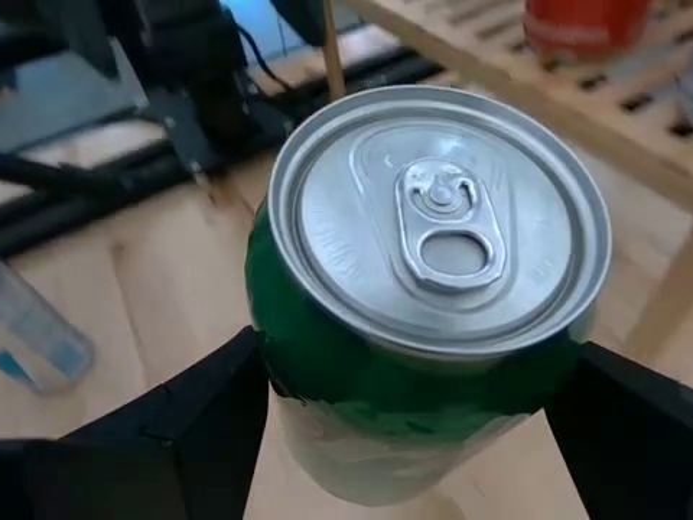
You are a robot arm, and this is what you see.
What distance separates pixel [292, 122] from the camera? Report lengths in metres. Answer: 0.512 metres
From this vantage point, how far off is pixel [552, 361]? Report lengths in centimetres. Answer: 7.5 centimetres
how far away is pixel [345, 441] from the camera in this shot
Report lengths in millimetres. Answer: 87 millimetres
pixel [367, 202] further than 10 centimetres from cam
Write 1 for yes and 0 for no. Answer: 0
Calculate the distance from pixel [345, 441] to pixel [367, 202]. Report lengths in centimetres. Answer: 4.4 centimetres
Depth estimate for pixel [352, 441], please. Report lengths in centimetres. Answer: 8.6 centimetres
